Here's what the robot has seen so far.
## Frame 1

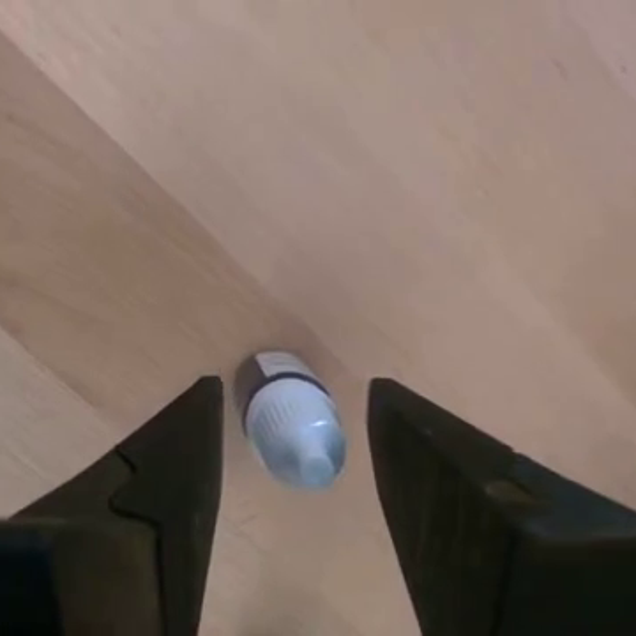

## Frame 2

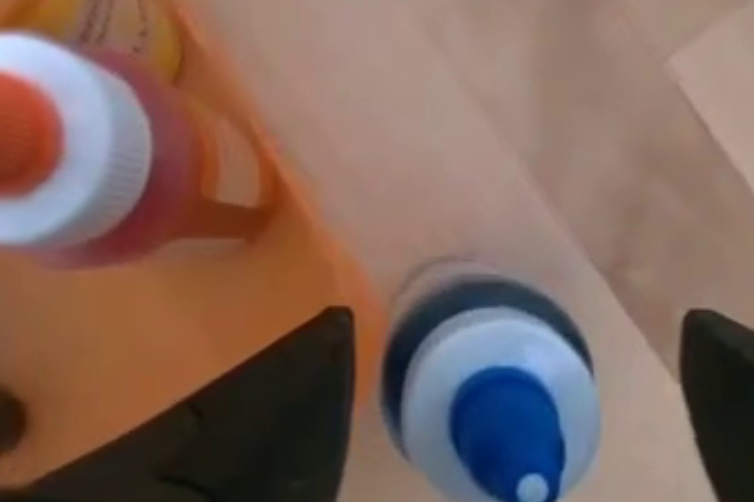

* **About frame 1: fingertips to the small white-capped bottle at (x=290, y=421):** 2 millimeters to the left, 3 millimeters down, 4 millimeters forward.
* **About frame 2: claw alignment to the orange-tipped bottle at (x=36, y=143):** 61 millimeters to the left, 36 millimeters up.
